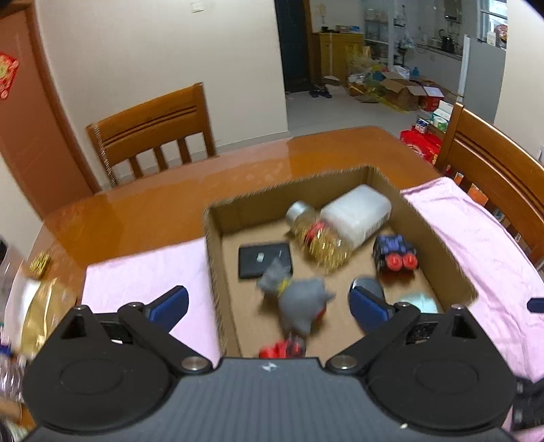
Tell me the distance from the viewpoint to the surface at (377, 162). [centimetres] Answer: about 48.0 centimetres
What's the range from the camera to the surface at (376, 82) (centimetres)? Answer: about 266.4 centimetres
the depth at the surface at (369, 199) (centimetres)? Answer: about 32.1 centimetres
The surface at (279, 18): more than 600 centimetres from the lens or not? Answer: no
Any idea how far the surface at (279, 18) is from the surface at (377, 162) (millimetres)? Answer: about 3542 millimetres
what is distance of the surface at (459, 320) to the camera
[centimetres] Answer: about 7.4 centimetres
